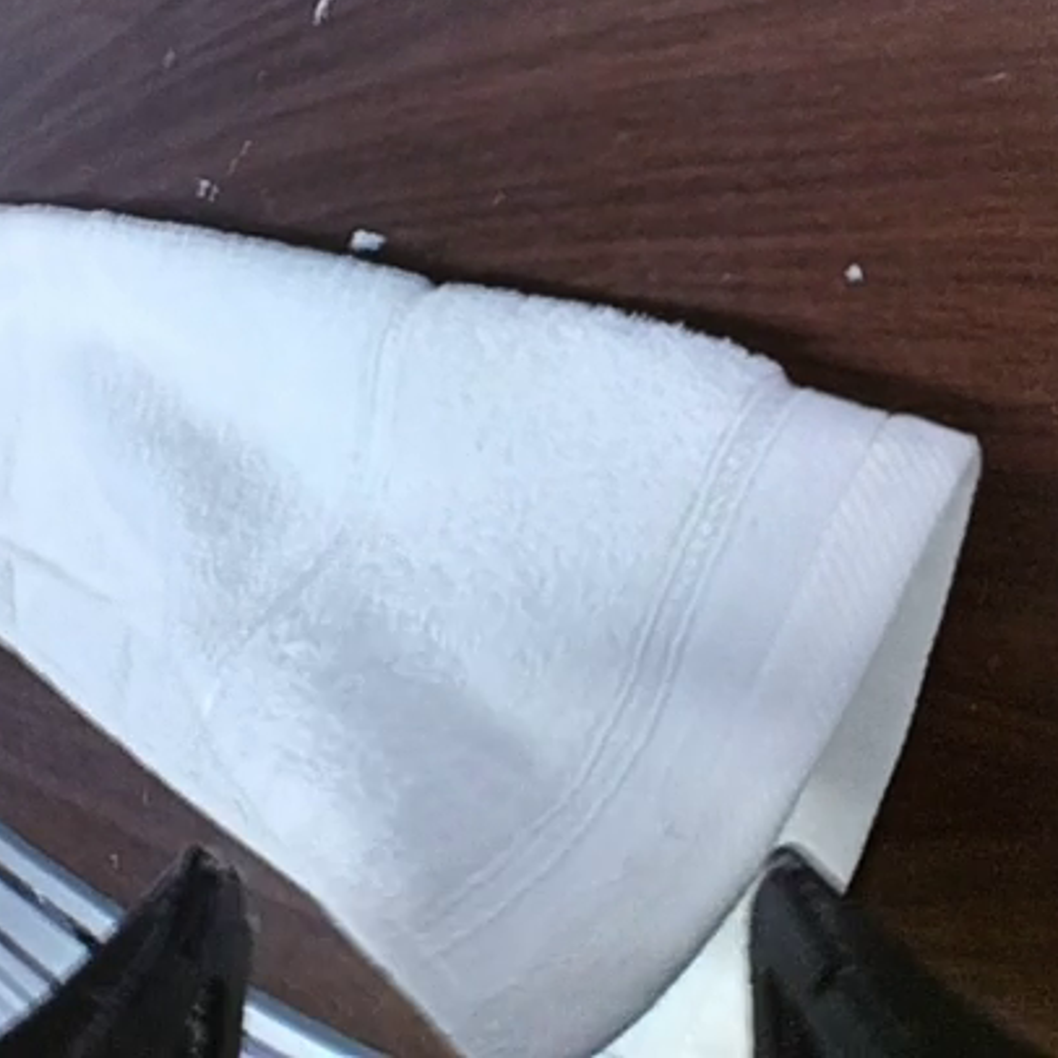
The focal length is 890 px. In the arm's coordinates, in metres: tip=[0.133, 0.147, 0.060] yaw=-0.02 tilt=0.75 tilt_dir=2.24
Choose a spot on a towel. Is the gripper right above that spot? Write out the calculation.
Towel: at (522, 613)
Where the gripper would land: (577, 846)
Error right in the picture ~ -0.016 m
Error up in the picture ~ 0.032 m
Picture right, in the arm's axes = (cos(yaw), sin(yaw)) = (cos(-0.02), sin(-0.02)) = (1.000, -0.020)
Picture up, in the arm's axes = (-sin(yaw), cos(yaw)) = (0.020, 1.000)
Move = error right * picture right + error up * picture up = -0.016 * (1.000, -0.020) + 0.032 * (0.020, 1.000) = (-0.015, 0.032) m
Goal = tip + move = (0.133, 0.147) + (-0.015, 0.032) = (0.118, 0.179) m
Distance to move = sqrt((-0.015)**2 + 0.032**2) = 0.035 m
Lined up (within 0.02 m)? 0.035 >= 0.02, so no
